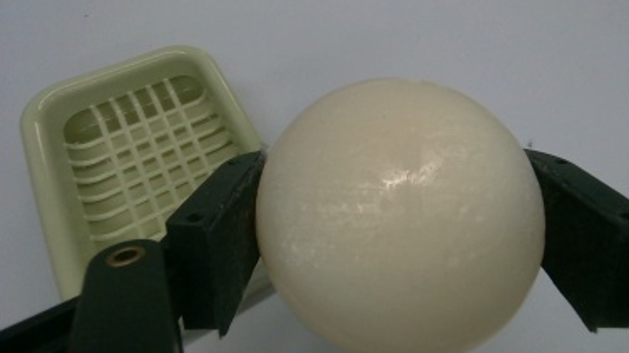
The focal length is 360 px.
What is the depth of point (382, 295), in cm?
6.6
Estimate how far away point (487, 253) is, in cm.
6.8
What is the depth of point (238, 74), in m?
0.215
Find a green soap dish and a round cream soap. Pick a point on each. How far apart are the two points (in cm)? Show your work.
Green soap dish: at (136, 126), depth ≈ 17.5 cm
Round cream soap: at (400, 209), depth ≈ 6.9 cm
Gap in the image plane ≈ 11.6 cm
Depth gap = 17.5 - 6.9 = 10.6 cm
Straight-line distance = √(gap in the image plane² + depth gap²) = √(11.6² + 10.6²) = 15.7 cm
